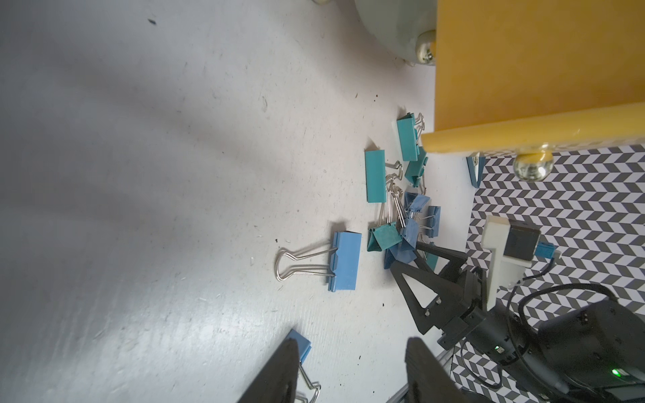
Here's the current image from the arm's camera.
Looking at this photo, what's the depth of the blue clip located at <343, 265>?
8.2 in.
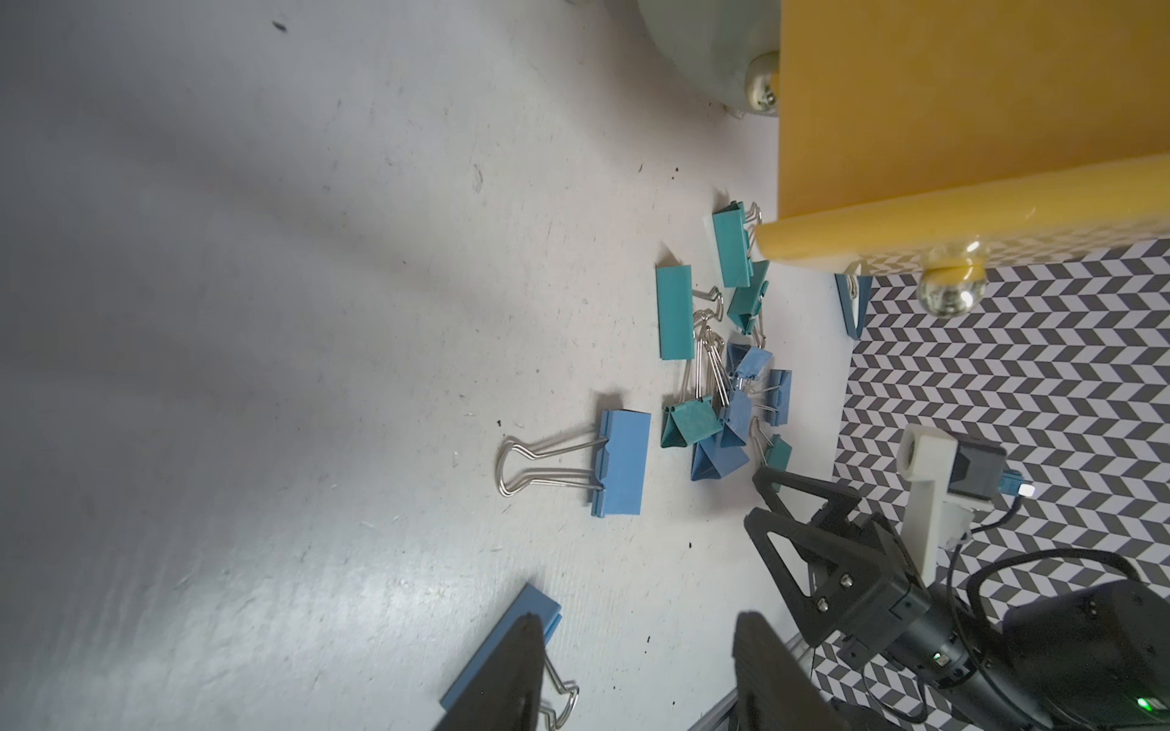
Looking at this photo, what's the depth of the blue clip located at <619, 463>?
8.3 in.
